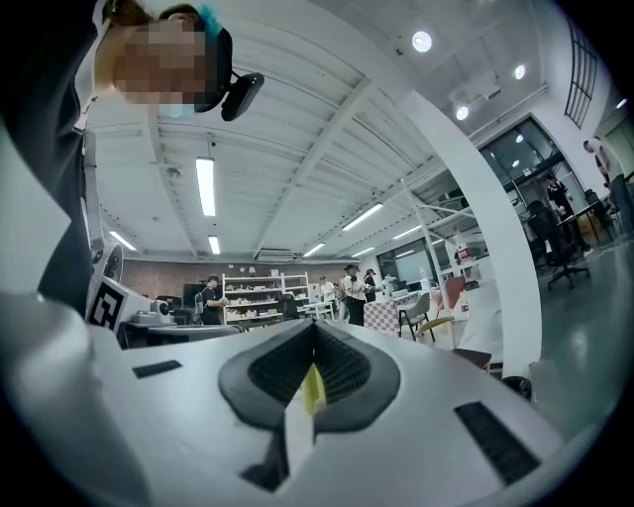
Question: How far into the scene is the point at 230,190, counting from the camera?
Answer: 232 centimetres

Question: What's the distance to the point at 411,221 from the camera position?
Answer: 450 centimetres

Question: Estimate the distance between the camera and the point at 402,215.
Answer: 426 centimetres

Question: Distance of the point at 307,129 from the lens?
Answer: 158 centimetres

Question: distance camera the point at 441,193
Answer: 142 centimetres

